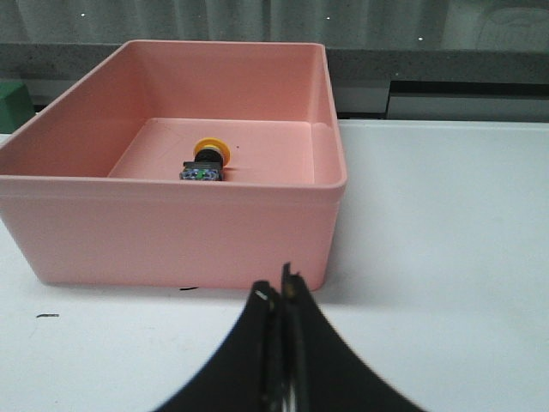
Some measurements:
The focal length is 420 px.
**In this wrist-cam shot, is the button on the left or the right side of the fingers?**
Left

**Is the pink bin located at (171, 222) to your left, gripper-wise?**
Yep

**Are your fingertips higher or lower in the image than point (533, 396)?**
Higher

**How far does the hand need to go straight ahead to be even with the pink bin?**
16.0 centimeters

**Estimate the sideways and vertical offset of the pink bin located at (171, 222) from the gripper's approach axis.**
Left: 7.1 centimeters; down: 4.5 centimeters

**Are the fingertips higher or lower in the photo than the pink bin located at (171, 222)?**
Lower

